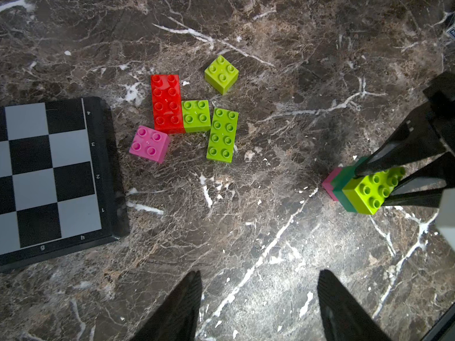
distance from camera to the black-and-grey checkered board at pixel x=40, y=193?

About 18.2 centimeters from the camera.

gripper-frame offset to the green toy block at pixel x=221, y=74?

That's 4.4 centimeters to the left, 7.6 centimeters up and 20.7 centimeters forward.

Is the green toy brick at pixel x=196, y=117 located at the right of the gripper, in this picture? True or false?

False.

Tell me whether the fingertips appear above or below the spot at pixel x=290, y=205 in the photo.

The fingertips appear below the spot at pixel x=290, y=205 in the photo.

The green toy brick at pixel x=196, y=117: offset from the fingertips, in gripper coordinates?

The TCP reaches the green toy brick at pixel x=196, y=117 after a tool-frame translation of 7.2 centimeters to the left, 3.3 centimeters up and 17.3 centimeters forward.

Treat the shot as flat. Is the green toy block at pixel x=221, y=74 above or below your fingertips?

The green toy block at pixel x=221, y=74 appears above the fingertips in the shot.

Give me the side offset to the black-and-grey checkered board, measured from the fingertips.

Close to 20.3 centimeters to the left.

